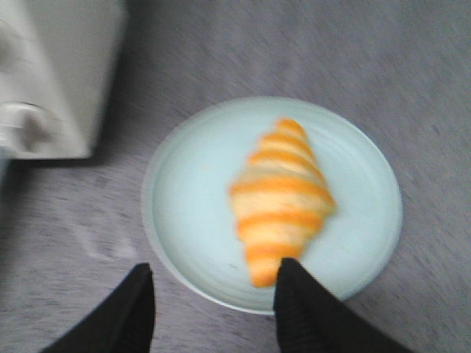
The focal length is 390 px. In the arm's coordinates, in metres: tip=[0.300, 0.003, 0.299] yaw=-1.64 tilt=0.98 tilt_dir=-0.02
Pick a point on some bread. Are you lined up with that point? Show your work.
Bread: pixel (281, 199)
Spot straight below the gripper: below the image
Offset right in the image ≈ 0.039 m
Offset up in the image ≈ 0.115 m
Image right, in the arm's axes = (cos(yaw), sin(yaw)) = (cos(-1.64), sin(-1.64)) = (-0.069, -0.998)
Image up, in the arm's axes = (-sin(yaw), cos(yaw)) = (0.998, -0.069)
Move = offset right · image right + offset up · image up = 0.039 · (-0.069, -0.998) + 0.115 · (0.998, -0.069) = (0.112, -0.047) m
Target = tip + move = (0.300, 0.003) + (0.112, -0.047) = (0.412, -0.044) m
Length of the move = √(0.112² + (-0.047)²) = 0.121 m
Lined up (within 0.02 m)? 0.121 ≥ 0.02, so no
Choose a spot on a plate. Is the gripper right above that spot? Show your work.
Plate: pixel (187, 216)
Spot straight below the gripper: below the image
Offset right in the image ≈ -0.038 m
Offset up in the image ≈ 0.130 m
Image right, in the arm's axes = (cos(yaw), sin(yaw)) = (cos(-1.64), sin(-1.64)) = (-0.069, -0.998)
Image up, in the arm's axes = (-sin(yaw), cos(yaw)) = (0.998, -0.069)
Move = offset right · image right + offset up · image up = -0.038 · (-0.069, -0.998) + 0.130 · (0.998, -0.069) = (0.132, 0.029) m
Target = tip + move = (0.300, 0.003) + (0.132, 0.029) = (0.432, 0.032) m
Length of the move = √(0.132² + 0.029²) = 0.135 m
Lined up (within 0.02 m)? 0.135 ≥ 0.02, so no
